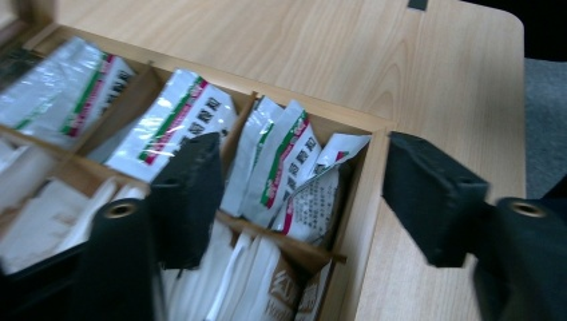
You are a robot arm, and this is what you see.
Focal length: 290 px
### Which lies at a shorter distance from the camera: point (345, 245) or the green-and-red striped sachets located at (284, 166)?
It looks like point (345, 245) is nearer.

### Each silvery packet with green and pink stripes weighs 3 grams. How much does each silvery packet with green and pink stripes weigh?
Each one weighs 3 grams.

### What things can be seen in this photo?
A divided wooden box holding silvery-white striped packets and other white packets, a wooden table, and dark gripper fingers.

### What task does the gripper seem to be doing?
Picking or sorting packets in a divided box.

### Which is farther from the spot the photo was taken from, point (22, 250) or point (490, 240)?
Point (22, 250) is more distant.

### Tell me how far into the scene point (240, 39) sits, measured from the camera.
Roughly 302 mm from the viewpoint.

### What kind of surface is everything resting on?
A light wood-grain tabletop.

